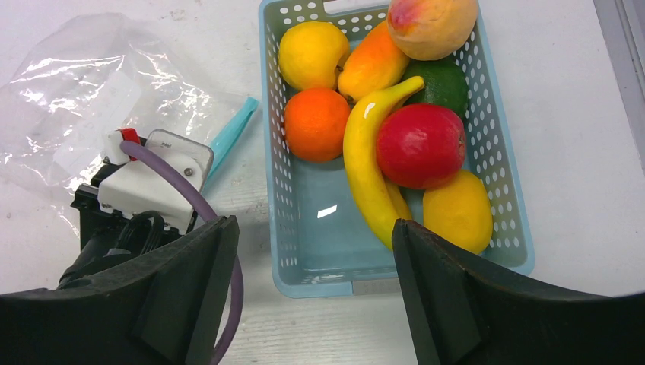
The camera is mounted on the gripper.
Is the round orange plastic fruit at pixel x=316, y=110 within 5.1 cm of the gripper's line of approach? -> no
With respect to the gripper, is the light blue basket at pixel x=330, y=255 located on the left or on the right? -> right
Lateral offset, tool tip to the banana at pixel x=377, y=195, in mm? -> 54 mm to the right
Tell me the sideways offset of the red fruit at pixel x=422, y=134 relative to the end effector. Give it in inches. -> 3.4 in to the right
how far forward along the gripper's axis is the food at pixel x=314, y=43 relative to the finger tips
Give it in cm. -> 23.8 cm
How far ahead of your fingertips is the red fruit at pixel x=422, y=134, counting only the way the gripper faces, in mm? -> 118 mm
